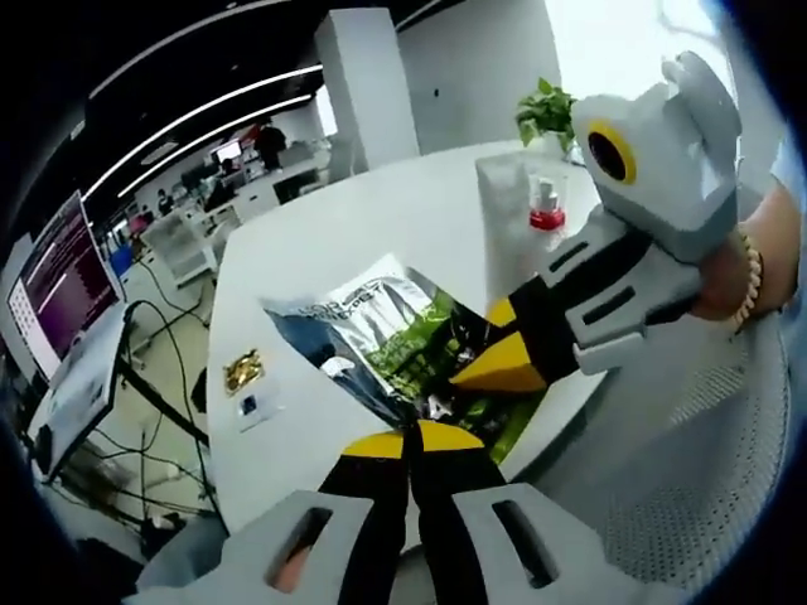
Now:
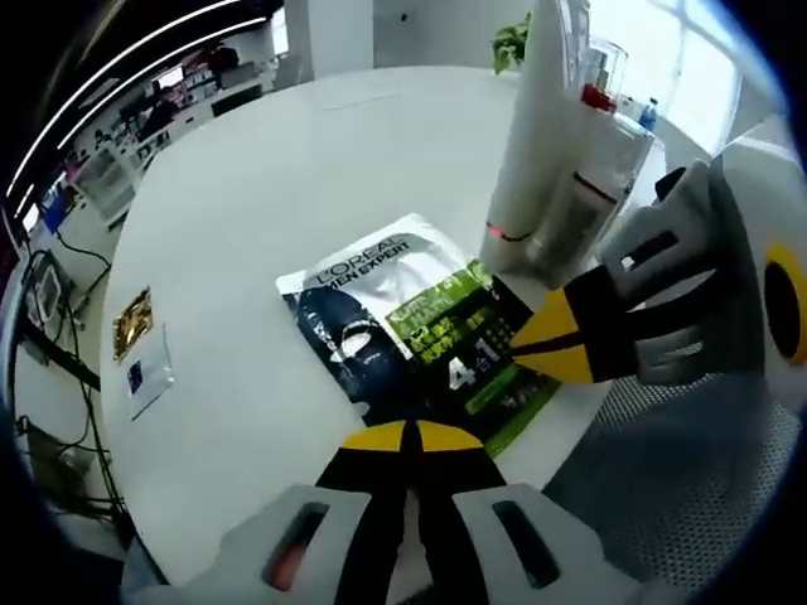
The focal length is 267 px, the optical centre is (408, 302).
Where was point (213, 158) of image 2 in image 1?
[293, 250]
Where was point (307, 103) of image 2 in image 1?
[365, 202]
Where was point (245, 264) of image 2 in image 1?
hidden
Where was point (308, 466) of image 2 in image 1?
hidden
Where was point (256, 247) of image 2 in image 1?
hidden
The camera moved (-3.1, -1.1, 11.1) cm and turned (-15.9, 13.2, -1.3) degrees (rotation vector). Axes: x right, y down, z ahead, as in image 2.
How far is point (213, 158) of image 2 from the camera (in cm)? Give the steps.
In image 1: (293, 250)
Lens distortion: too large to triangulate
Depth ≈ 32.7 cm
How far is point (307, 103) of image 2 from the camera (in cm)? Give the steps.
In image 1: (365, 202)
Lens distortion: too large to triangulate
Depth ≈ 46.9 cm
